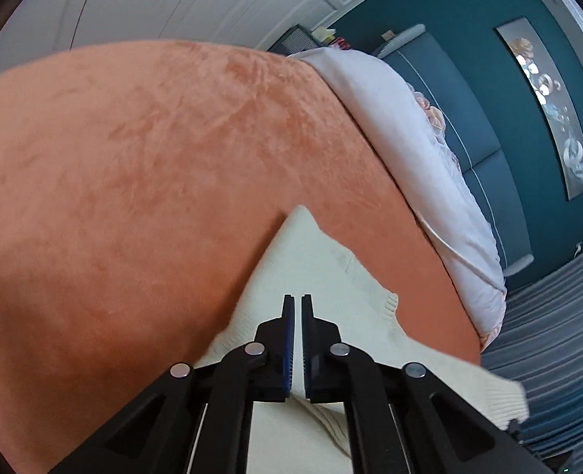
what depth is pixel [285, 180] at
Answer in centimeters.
Around 29.3 cm
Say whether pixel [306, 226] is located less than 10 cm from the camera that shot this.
No
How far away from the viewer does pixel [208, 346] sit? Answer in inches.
Around 6.1 in
